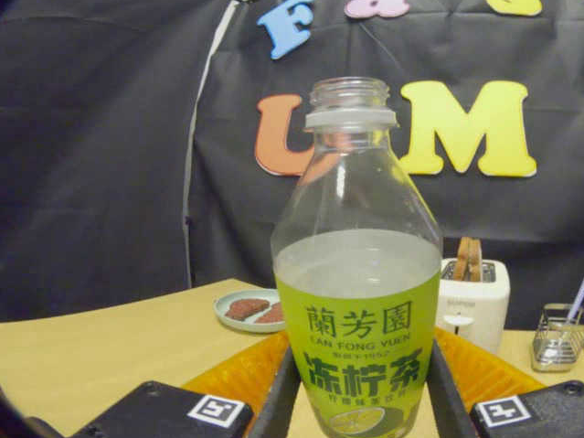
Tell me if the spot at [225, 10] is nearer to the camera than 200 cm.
Yes.
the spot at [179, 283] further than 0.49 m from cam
Yes.
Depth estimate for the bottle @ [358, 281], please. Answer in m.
0.091 m or so.
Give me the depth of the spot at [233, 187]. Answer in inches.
Somewhere near 34.5 in.
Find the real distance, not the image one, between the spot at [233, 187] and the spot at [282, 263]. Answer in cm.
Around 80.0 cm.
